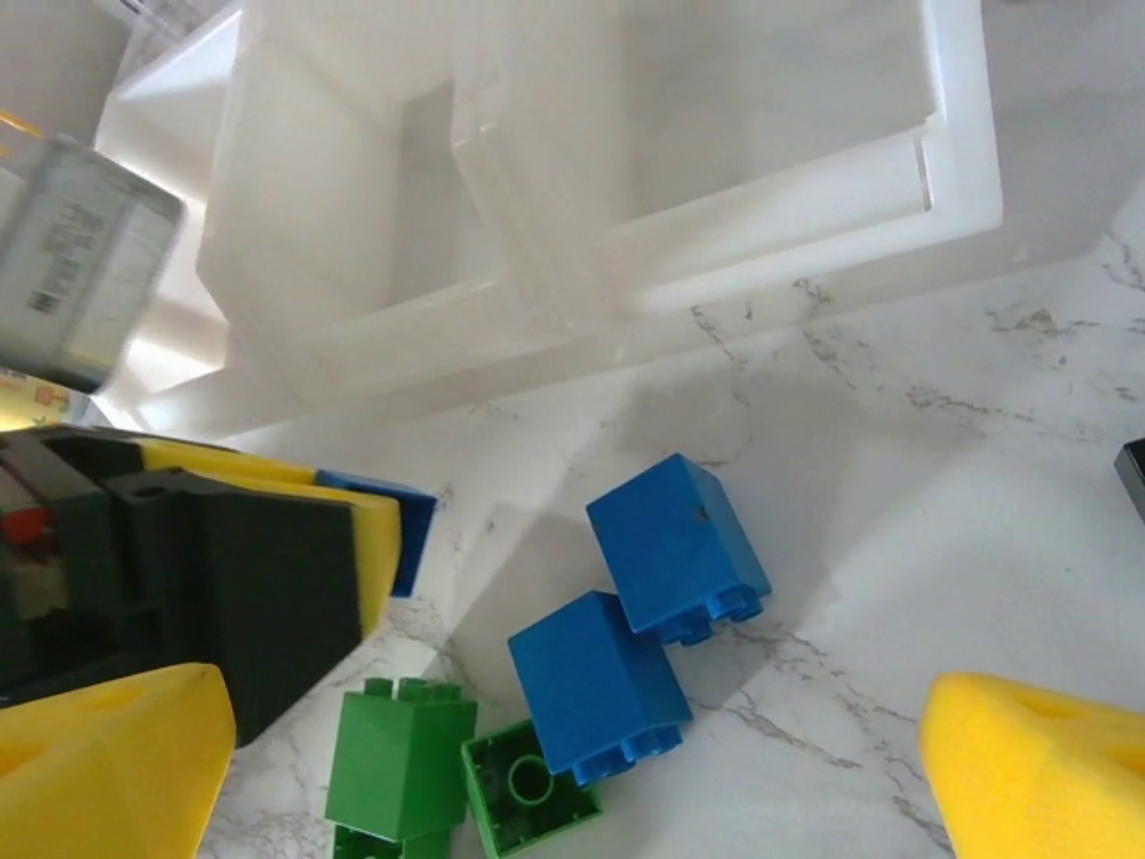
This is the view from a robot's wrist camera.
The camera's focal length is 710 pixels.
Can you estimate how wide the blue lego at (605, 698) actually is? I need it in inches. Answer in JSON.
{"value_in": 1.6}

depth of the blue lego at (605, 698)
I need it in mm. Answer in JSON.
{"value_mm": 182}

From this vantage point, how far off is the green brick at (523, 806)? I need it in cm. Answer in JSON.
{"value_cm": 19.6}

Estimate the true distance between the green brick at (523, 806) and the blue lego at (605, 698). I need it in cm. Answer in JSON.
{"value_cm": 4.5}

